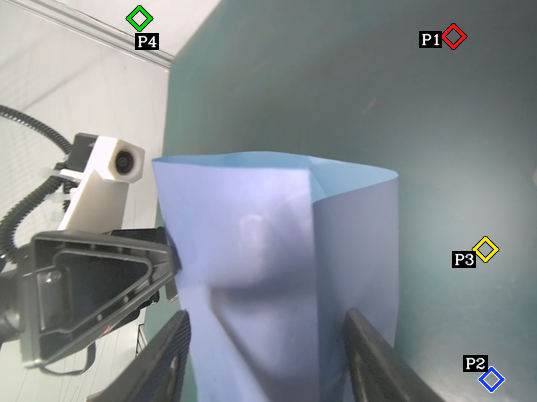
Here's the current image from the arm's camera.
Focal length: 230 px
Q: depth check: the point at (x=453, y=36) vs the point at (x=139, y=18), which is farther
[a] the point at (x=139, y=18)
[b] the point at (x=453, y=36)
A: a
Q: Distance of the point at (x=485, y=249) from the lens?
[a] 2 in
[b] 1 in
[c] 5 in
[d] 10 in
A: c
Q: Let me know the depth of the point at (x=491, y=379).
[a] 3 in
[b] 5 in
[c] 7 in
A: b
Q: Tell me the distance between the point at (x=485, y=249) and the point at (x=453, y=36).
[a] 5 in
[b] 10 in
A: a
